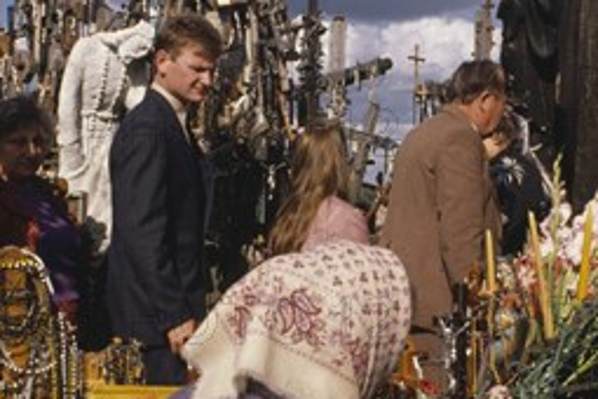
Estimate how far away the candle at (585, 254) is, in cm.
478.9
